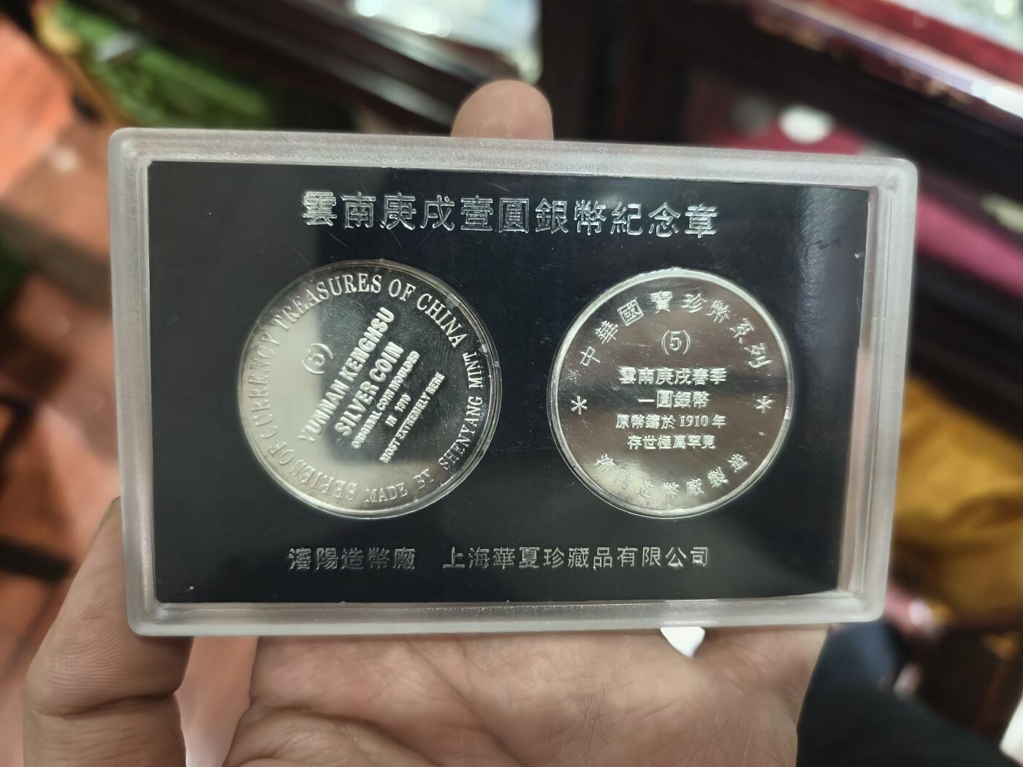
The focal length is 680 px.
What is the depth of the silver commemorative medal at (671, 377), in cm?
10.8
